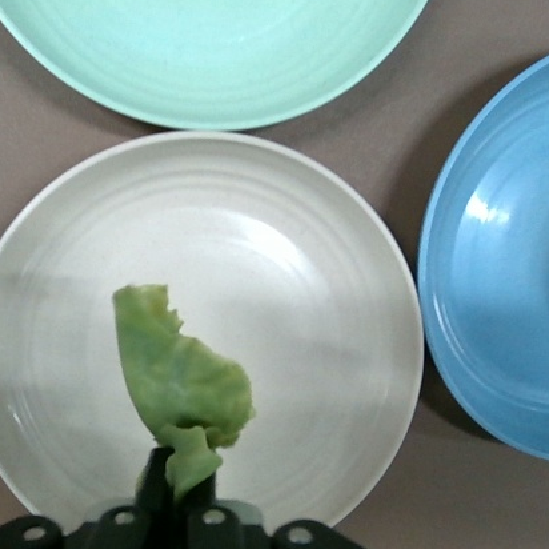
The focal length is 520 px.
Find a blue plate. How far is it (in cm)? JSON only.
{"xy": [528, 347], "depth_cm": 25.1}
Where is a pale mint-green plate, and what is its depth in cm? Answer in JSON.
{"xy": [176, 51], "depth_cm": 21.5}
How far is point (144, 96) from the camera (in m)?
0.209
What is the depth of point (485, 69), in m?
0.235
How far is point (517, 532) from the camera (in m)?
0.281
